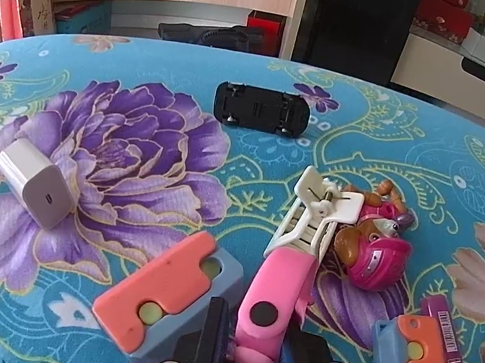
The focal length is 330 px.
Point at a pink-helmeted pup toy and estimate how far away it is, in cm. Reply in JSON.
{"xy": [376, 255], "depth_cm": 16.1}
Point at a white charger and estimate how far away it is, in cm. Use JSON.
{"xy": [35, 183], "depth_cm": 15.0}
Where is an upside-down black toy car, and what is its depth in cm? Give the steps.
Pixel: (261, 108)
Edge pixels: (214, 100), (309, 119)
Size in the image = sqrt((309 - 214)^2 + (119 - 100)^2) = 97 px
Actual size: about 7.6 cm
Depth = focal length * actual size / size in the image = 330 * 7.6 / 97 = 25.9 cm
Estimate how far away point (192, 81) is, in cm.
28.8
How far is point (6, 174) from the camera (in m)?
0.152
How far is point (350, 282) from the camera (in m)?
0.186
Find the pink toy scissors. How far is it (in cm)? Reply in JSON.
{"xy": [269, 304], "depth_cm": 10.1}
